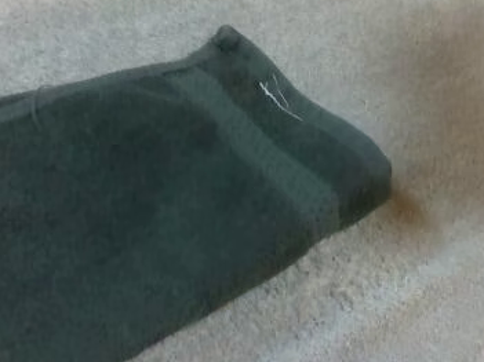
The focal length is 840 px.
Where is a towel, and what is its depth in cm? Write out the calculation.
Position in the image: (87, 220)
Endpoints: (18, 94), (160, 339)
Apparent size = √((160 − 18)² + (339 − 94)²) = 283 px
Actual size ≈ 13.8 cm
Depth = focal length × actual size ÷ apparent size = 840 × 13.8 ÷ 283 = 41.0 cm
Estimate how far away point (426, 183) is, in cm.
52.4
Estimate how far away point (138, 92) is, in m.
0.439
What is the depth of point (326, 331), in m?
0.437
